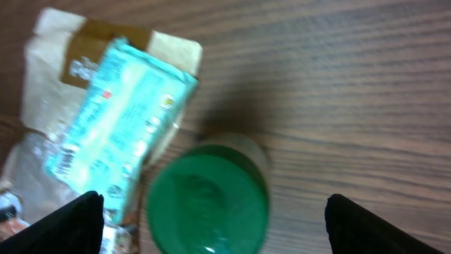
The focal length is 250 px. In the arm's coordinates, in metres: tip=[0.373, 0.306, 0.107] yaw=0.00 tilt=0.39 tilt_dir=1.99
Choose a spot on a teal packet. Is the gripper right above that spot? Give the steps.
Teal packet: at (140, 89)
Spot straight below the gripper: (229, 184)
Gap right in the image: about -0.074 m
Gap up in the image: about 0.047 m
Image right, in the arm's axes = (cos(yaw), sin(yaw)) = (cos(0.00), sin(0.00)) = (1.000, 0.000)
Image up, in the arm's axes = (-sin(yaw), cos(yaw)) = (0.000, 1.000)
Move = gap right * image right + gap up * image up = -0.074 * (1.000, 0.000) + 0.047 * (0.000, 1.000) = (-0.074, 0.047) m
Goal = tip + move = (0.373, 0.306) + (-0.074, 0.047) = (0.299, 0.353) m
Distance to move = sqrt((-0.074)^2 + 0.047^2) = 0.088 m
Lined up (within 0.02 m)? 0.088 >= 0.02, so no
